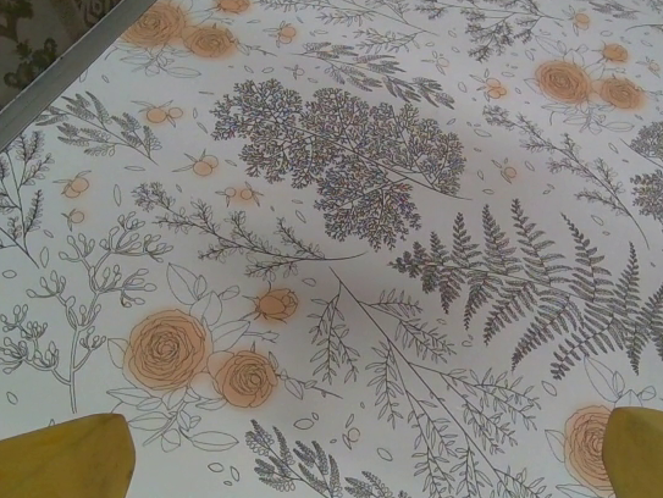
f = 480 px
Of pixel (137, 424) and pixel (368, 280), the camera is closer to pixel (137, 424).
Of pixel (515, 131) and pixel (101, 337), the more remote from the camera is pixel (515, 131).
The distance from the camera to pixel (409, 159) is 288 mm.
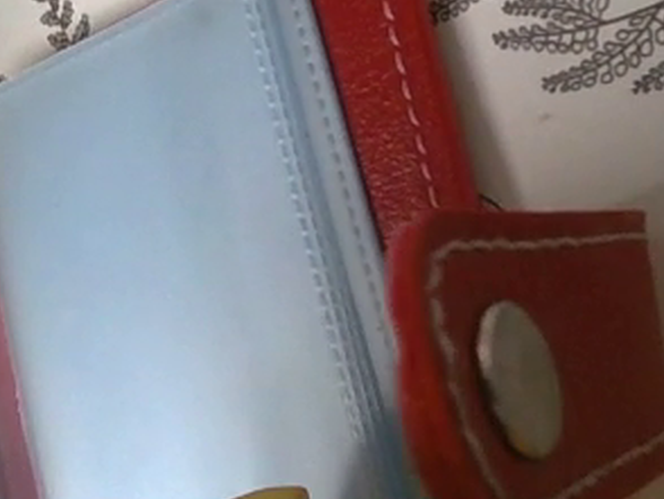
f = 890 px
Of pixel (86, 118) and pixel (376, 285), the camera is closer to pixel (376, 285).
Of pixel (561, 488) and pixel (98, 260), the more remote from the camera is pixel (98, 260).
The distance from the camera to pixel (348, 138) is 98 mm.
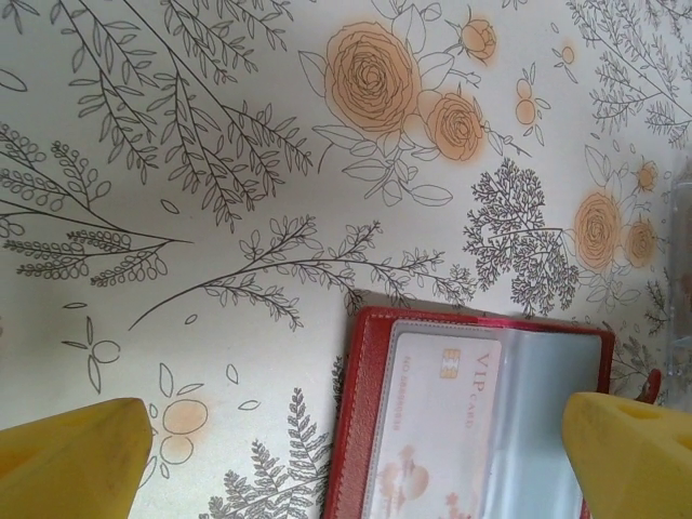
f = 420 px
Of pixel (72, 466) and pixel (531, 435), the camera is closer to pixel (72, 466).
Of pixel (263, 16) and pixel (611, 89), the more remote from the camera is pixel (611, 89).
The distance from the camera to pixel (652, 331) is 249 mm.
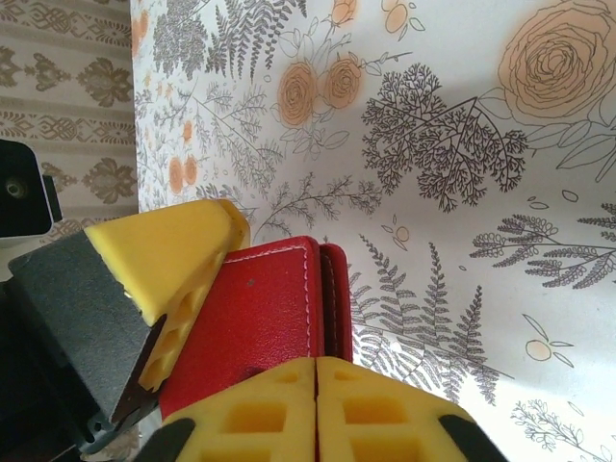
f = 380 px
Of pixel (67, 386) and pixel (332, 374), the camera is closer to pixel (332, 374).
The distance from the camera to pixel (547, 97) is 131 mm.
